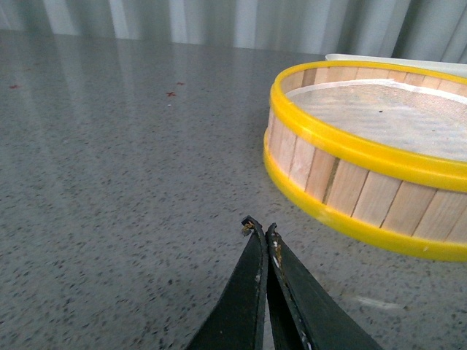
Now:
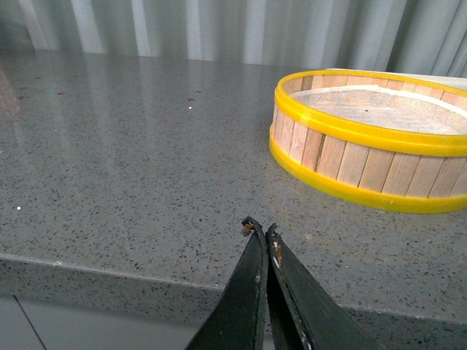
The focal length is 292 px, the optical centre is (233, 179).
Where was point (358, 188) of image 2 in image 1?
[381, 229]
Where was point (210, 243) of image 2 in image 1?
[180, 326]
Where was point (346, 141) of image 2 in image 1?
[368, 170]
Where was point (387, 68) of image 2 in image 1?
[394, 52]
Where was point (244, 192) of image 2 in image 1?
[231, 233]
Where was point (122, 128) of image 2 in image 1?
[82, 135]
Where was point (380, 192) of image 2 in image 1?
[411, 235]
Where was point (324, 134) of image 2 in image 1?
[337, 158]
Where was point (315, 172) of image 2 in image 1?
[323, 204]
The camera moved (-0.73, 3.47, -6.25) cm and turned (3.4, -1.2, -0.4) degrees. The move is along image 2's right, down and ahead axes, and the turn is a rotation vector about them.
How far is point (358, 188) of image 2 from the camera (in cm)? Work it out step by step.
Match in image 1: (381, 229)
Lens distortion: small
Without the rotation = (381, 229) rotated by (-3.4, 1.2, 0.4) degrees = (390, 249)
Disparity in y = 249 − 188 = 61 px
Pixels from centre = 249 − 179 = 70 px
Depth = (focal length × move down − pixels from centre × move ahead) ÷ disparity = (292 × 3.47 − 70 × (-6.25)) ÷ 61 = (1013.24 − (-437.5)) ÷ 61 = 1450.74 ÷ 61 = 23.8 cm
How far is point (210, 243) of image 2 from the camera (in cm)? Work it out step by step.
Match in image 1: (180, 326)
Lens distortion: small
Without the rotation = (180, 326) rotated by (-3.4, 1.2, 0.4) degrees = (184, 347)
Disparity in y = 347 − 243 = 104 px
Pixels from centre = 347 − 179 = 168 px
Depth = (focal length × move down − pixels from centre × move ahead) ÷ disparity = (292 × 3.47 − 168 × (-6.25)) ÷ 104 = (1013.24 − (-1050)) ÷ 104 = 2063.24 ÷ 104 = 19.8 cm
